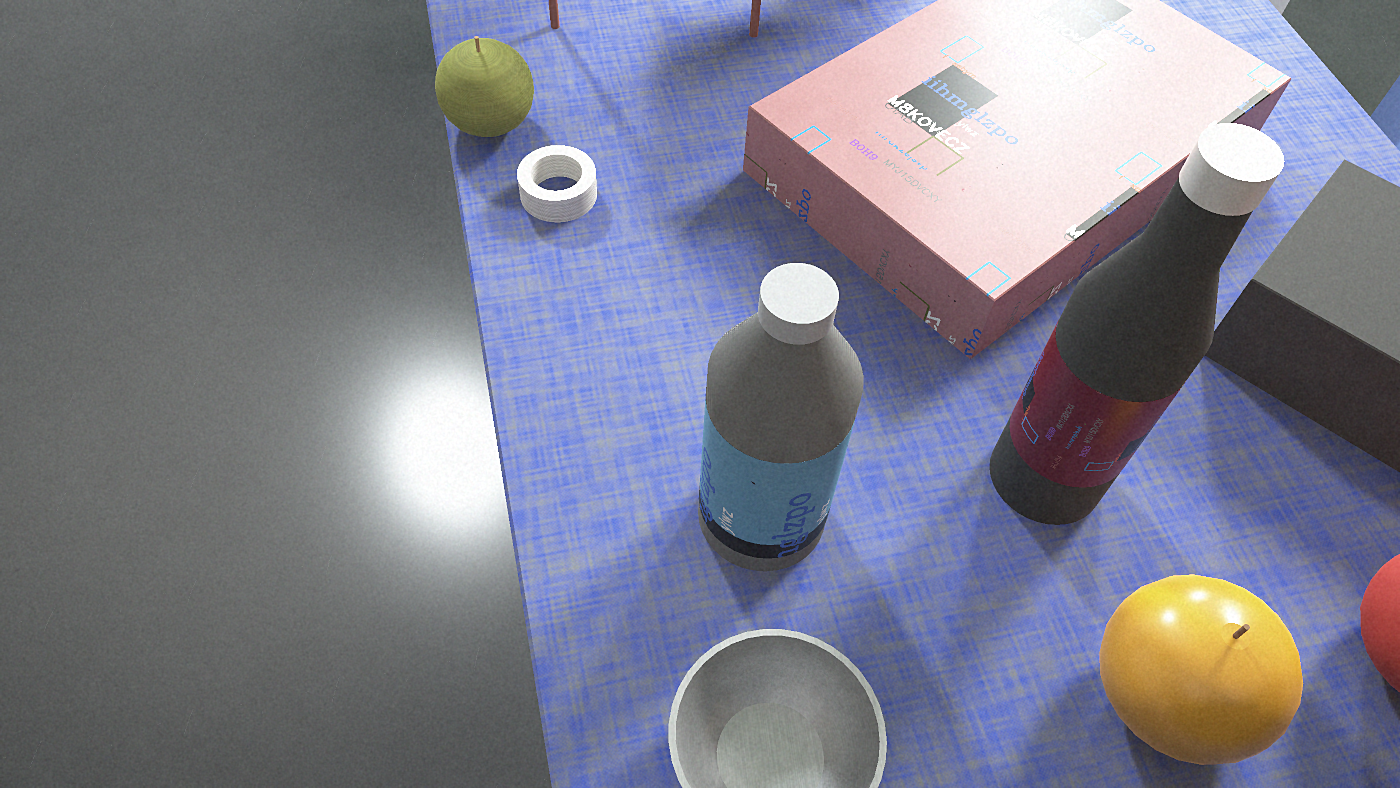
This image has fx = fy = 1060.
**Compared with the box at x=999, y=146, is the bottle at x=1131, y=335 closer to the camera? True or false?**
true

**Is the spot at x=141, y=75 or the spot at x=818, y=709 the nearer one?**
the spot at x=818, y=709

**How far is the spot at x=952, y=37 from where the picture was taken (cm)? A rough figure will do.**
69 cm

**Tell me how far into the scene the spot at x=396, y=615 sits, measured from the camera. Report lengths in cm. A rough figure will do.**
131 cm

